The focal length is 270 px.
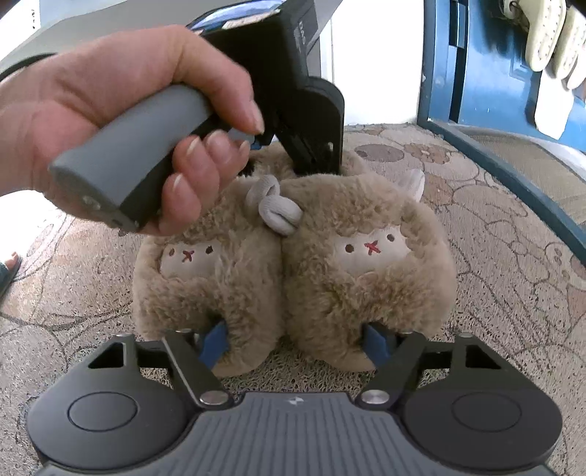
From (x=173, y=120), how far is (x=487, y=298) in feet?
0.858

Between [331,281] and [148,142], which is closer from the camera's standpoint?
[148,142]

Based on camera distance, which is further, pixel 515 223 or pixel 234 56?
pixel 515 223

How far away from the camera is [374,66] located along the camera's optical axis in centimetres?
42.5

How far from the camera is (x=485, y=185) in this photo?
0.337m

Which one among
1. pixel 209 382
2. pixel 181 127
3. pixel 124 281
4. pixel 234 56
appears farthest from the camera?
pixel 124 281

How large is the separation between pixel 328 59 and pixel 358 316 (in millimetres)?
460

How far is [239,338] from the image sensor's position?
13.5 cm

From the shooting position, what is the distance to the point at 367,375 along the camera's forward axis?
16.4 cm

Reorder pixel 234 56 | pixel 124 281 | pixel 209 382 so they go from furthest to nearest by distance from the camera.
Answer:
pixel 124 281
pixel 234 56
pixel 209 382

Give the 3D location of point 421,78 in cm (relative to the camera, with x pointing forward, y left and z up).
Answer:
(45.3, -26.6, 37.4)

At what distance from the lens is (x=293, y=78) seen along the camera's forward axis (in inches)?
5.03

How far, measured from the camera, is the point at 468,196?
0.314 metres

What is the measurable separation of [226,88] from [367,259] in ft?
0.346

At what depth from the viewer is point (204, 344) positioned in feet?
0.314

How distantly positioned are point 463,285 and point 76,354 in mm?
361

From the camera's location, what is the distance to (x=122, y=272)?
0.821 ft

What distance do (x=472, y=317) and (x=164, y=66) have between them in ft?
0.844

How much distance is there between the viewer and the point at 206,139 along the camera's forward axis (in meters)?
0.101

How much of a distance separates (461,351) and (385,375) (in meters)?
0.029

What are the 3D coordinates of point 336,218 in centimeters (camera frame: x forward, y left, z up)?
(14.4, -2.1, 1.9)

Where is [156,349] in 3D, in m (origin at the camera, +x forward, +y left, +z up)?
(0.078, 0.046, -0.032)

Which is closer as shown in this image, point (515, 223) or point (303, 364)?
point (303, 364)
